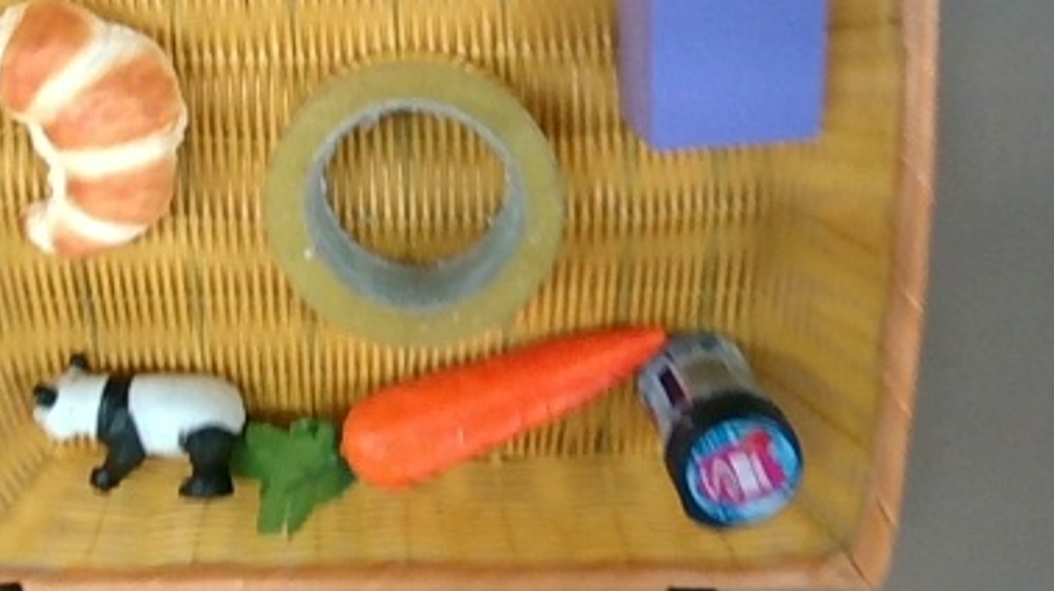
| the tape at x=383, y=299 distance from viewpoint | 0.421 m |
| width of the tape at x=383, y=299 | 0.111 m |
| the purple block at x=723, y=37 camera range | 0.374 m |
